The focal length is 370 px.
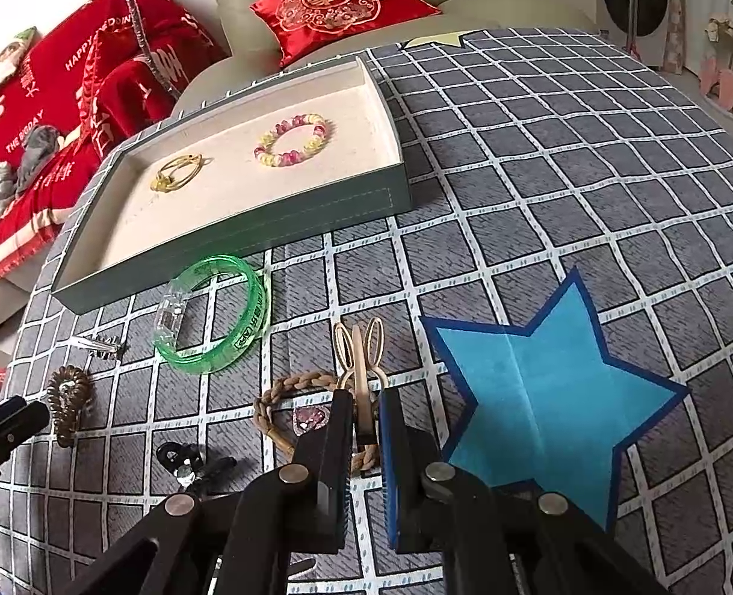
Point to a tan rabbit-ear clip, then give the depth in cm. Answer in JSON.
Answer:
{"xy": [360, 346], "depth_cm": 14.6}

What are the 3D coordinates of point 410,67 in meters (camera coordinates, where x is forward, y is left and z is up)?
(0.343, -0.048, 0.249)

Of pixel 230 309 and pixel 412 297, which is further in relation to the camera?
pixel 230 309

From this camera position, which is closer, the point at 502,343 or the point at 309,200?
the point at 502,343

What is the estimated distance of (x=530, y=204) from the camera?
0.20 meters

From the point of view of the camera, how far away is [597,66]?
29.0 cm

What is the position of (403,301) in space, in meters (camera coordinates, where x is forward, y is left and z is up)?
(0.183, -0.018, -0.002)

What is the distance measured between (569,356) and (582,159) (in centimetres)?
15.0

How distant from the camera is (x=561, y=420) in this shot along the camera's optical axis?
0.13 metres

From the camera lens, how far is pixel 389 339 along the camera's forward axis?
174 millimetres

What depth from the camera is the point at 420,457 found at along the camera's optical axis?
0.08m

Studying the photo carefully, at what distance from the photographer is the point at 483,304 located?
0.562 feet

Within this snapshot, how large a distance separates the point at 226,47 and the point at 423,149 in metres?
1.57

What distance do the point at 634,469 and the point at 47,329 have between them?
0.45 metres

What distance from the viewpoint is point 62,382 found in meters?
0.18

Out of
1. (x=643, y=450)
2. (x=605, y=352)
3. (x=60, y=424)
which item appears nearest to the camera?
(x=643, y=450)

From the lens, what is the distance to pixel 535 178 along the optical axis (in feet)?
0.69

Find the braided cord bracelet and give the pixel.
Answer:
(307, 384)
